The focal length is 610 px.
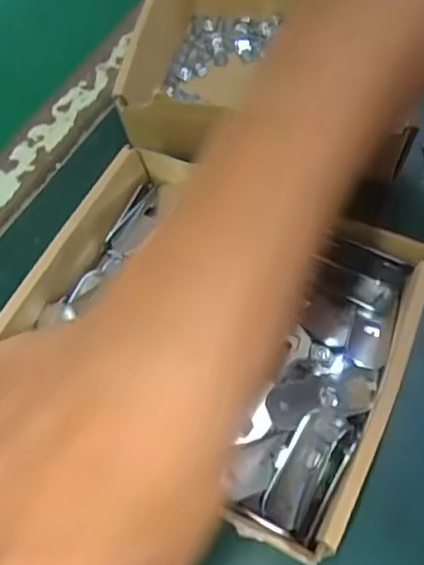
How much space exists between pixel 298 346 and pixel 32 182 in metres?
0.195

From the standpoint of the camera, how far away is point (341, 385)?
0.273 metres

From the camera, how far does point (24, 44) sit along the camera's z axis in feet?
3.096

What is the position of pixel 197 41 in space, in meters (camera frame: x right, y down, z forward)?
(-0.011, -0.169, 0.411)

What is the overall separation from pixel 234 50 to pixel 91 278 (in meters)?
0.198

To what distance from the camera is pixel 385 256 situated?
0.288m

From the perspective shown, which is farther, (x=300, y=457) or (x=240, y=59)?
(x=240, y=59)

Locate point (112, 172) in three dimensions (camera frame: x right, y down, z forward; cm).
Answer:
(-5.0, -5.6, 31.1)

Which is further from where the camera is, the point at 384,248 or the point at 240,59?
the point at 240,59

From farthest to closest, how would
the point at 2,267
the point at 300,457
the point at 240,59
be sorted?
the point at 240,59
the point at 2,267
the point at 300,457

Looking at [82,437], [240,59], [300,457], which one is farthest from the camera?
[240,59]

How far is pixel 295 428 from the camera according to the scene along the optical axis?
0.266 metres

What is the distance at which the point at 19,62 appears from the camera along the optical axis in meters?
0.977

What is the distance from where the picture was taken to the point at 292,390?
269 mm

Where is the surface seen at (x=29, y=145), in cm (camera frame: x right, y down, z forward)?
(-11.5, -8.8, 38.8)

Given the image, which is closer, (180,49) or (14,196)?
(14,196)

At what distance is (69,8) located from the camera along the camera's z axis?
3.054ft

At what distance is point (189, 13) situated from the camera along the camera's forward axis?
42.0cm

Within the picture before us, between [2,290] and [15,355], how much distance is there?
16.5cm

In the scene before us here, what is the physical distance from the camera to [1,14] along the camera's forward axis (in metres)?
0.901

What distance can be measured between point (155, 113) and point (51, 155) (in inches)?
3.45

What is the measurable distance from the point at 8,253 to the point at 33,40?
714mm

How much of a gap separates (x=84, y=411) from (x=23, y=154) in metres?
0.259
